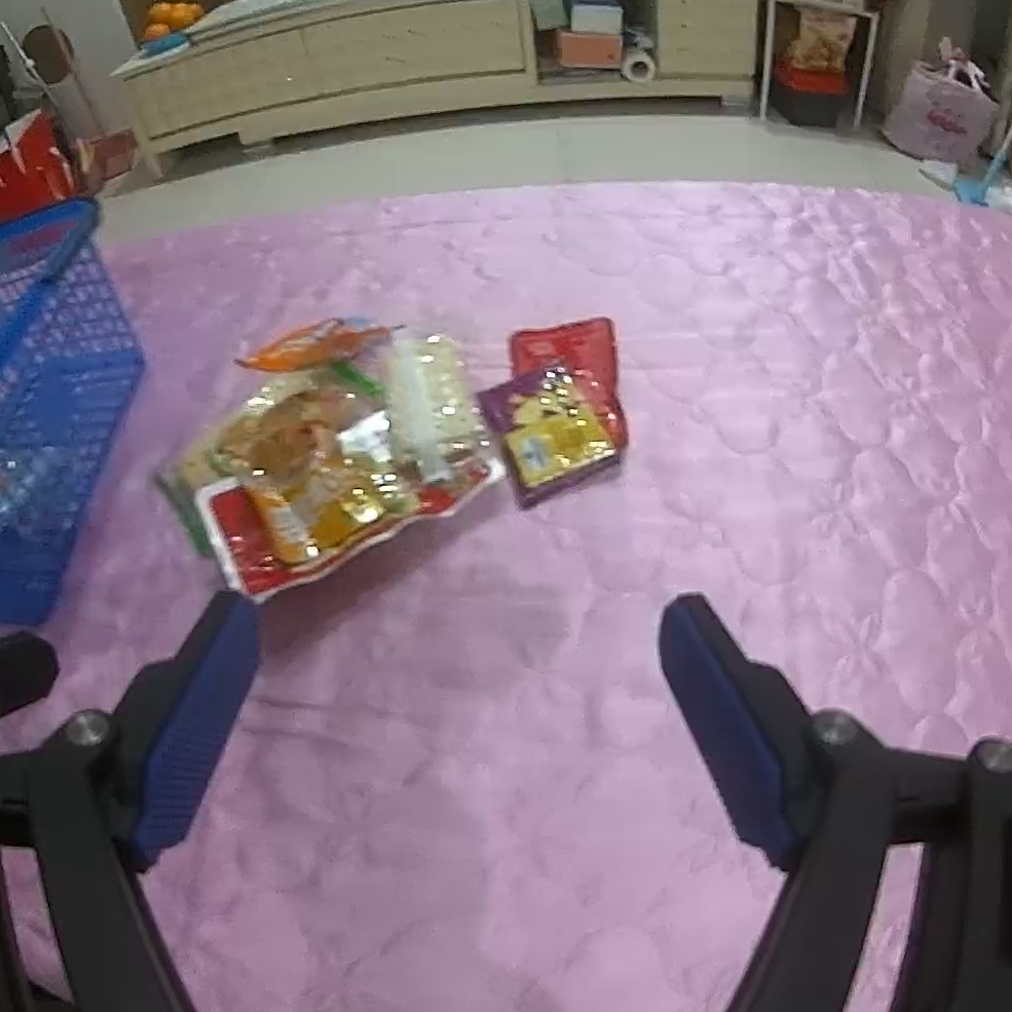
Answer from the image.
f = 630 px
The purple-and-yellow packet is approximately 5 centimeters in width.
The estimated distance from the red box near x=21, y=165 to the long cream cabinet near x=437, y=32 is 112 centimeters.
The 3D distance between the pink quilted cloth near x=816, y=454 and the purple-and-yellow packet near x=560, y=433 comes to 14 centimeters.
